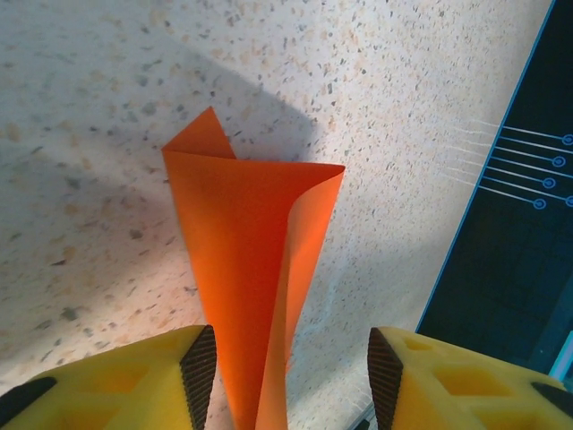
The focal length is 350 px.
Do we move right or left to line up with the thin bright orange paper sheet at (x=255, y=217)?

Left.

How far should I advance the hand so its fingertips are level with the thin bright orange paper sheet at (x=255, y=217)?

Approximately 25 mm.

